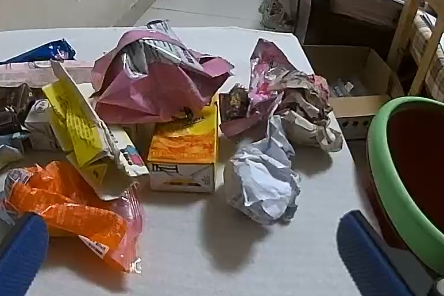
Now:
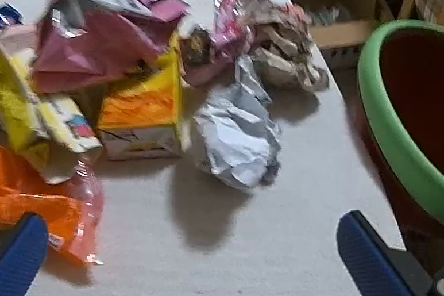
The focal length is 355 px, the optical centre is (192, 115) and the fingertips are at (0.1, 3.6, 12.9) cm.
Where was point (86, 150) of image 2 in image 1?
[138, 176]
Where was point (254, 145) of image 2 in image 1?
[279, 186]
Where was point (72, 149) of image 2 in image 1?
[127, 173]
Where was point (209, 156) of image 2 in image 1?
[243, 191]
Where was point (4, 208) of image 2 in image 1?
[59, 214]
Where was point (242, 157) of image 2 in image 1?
[270, 195]
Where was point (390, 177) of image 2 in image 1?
[389, 227]
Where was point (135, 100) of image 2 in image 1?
[180, 141]
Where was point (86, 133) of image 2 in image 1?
[138, 162]
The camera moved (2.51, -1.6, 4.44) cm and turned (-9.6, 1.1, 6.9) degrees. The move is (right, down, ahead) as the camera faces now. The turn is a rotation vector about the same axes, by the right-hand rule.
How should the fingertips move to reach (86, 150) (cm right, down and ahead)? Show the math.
Same point in image 1: (138, 176)
Lens distortion: small
Corrected for the turn = (138, 176) rotated by (9.6, -1.1, -6.9) degrees = (136, 123)
Disparity in x = 136 − 86 = 50 px
Pixels from centre = 136 − 192 = -56 px
Depth = (focal length × move right − pixels from centre × move ahead) ÷ disparity = (355 × 2.51 − (-56) × 4.44) ÷ 50 = (891.05 − (-248.64)) ÷ 50 = 1139.69 ÷ 50 = 22.8 cm
Right of the camera ≈ -7.1 cm
Down from the camera ≈ 2.4 cm
Offset = (right, down, depth) − fingertips = (-7.1, 2.4, 22.8) − (0.1, 3.6, 12.9) = (-7.2, -1.2, 9.9) cm
Between the fingers? no
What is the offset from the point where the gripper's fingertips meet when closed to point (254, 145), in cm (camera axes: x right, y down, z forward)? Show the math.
Same point in image 1: (279, 186)
Lens distortion: too large to triangulate
Depth ≈ 21.6 cm
Right of the camera = (x − centre x) × depth ÷ focal length = (254 − 192) × 21.6 ÷ 355 = 3.8 cm
Down from the camera = (y − centre y) × depth ÷ focal length = (145 − 115) × 21.6 ÷ 355 = 1.8 cm
Offset = (right, down, depth) − fingertips = (3.8, 1.8, 21.6) − (0.1, 3.6, 12.9) = (3.7, -1.8, 8.7) cm
Between the fingers? no
